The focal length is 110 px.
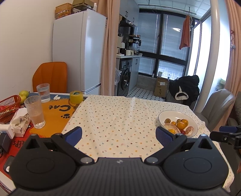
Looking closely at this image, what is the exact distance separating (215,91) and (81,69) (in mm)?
1670

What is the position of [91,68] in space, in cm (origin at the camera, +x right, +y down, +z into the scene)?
(-29.2, -33.7, 113.3)

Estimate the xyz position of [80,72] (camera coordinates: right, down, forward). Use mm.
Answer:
(-382, -282, 1042)

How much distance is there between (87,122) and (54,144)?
1.238 ft

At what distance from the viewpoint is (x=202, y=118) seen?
1103 millimetres

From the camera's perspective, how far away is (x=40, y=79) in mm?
1003

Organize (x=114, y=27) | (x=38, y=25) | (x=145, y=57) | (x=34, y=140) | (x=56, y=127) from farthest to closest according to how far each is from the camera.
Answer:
(x=145, y=57), (x=114, y=27), (x=38, y=25), (x=56, y=127), (x=34, y=140)

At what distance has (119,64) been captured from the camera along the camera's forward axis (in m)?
1.758

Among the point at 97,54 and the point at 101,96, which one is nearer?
the point at 101,96

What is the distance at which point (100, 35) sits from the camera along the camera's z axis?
3.533 ft

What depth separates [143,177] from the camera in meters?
0.045

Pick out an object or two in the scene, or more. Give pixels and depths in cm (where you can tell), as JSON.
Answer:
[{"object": "white plate", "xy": [168, 114], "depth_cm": 53.0}, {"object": "tissue pack", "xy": [20, 120]}, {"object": "yellow tape roll", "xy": [76, 97], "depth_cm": 58.3}, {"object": "green-yellow fruit", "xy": [23, 93], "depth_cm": 54.1}, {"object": "grey chair", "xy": [218, 104]}, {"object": "fridge", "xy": [78, 51], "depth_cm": 96.1}]

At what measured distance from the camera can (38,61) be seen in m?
0.974

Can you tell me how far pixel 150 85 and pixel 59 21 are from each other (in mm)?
2560

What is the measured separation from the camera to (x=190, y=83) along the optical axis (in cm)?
119.4

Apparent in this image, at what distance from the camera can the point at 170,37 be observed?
231.2cm

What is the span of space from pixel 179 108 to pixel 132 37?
2.623 metres

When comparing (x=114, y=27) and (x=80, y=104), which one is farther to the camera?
(x=114, y=27)
